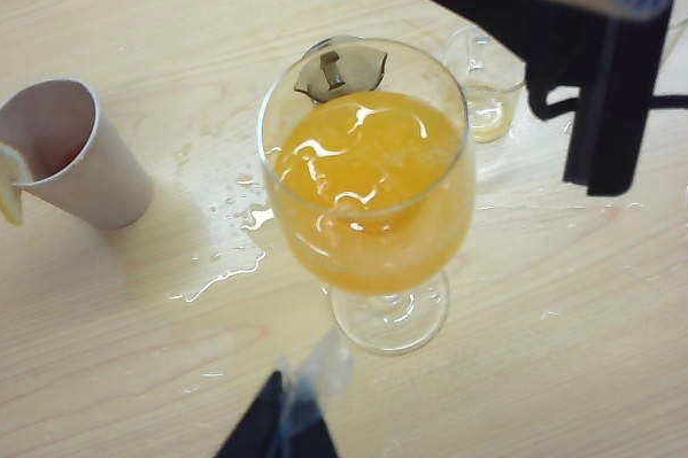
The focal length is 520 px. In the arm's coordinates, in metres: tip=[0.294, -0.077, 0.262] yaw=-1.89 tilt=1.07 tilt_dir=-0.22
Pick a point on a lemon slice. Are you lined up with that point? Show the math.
Lemon slice: pixel (5, 165)
Spot straight below the gripper: below the picture
Gap right in the picture ≈ -0.199 m
Gap up in the picture ≈ 0.142 m
Picture right, in the arm's axes = (cos(yaw), sin(yaw)) = (cos(-1.89), sin(-1.89)) = (-0.314, -0.949)
Picture up, in the arm's axes = (-sin(yaw), cos(yaw)) = (0.949, -0.314)
Move = gap right × picture right + gap up × picture up = -0.199 × (-0.314, -0.949) + 0.142 × (0.949, -0.314) = (0.197, 0.144) m
Target = tip + move = (0.294, -0.077) + (0.197, 0.144) = (0.491, 0.067) m
Distance to move = √(0.197² + 0.144²) = 0.244 m
Lined up (within 0.02 m)? 0.244 ≥ 0.02, so no
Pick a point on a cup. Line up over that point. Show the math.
Cup: pixel (87, 173)
Spot straight below the gripper: below the picture
Gap right in the picture ≈ -0.168 m
Gap up in the picture ≈ 0.150 m
Picture right, in the arm's axes = (cos(yaw), sin(yaw)) = (cos(-1.89), sin(-1.89)) = (-0.314, -0.949)
Picture up, in the arm's axes = (-sin(yaw), cos(yaw)) = (0.949, -0.314)
Move = gap right × picture right + gap up × picture up = -0.168 × (-0.314, -0.949) + 0.150 × (0.949, -0.314) = (0.195, 0.112) m
Target = tip + move = (0.294, -0.077) + (0.195, 0.112) = (0.489, 0.035) m
Distance to move = √(0.195² + 0.112²) = 0.225 m
Lined up already (within 0.02 m)? 0.225 ≥ 0.02, so no
